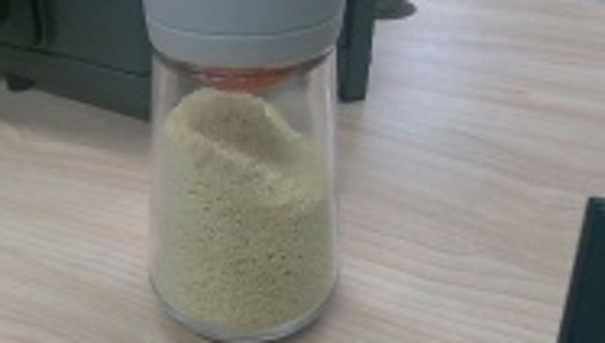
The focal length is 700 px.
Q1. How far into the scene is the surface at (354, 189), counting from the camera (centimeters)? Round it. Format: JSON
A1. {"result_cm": 34}

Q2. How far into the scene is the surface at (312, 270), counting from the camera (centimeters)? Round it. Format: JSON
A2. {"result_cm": 24}

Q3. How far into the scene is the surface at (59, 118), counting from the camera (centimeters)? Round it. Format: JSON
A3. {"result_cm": 38}

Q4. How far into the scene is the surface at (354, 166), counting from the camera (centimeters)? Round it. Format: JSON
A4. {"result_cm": 35}

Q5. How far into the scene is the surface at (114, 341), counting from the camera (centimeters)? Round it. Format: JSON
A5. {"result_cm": 24}

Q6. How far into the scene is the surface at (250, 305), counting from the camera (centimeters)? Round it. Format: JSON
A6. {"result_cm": 23}

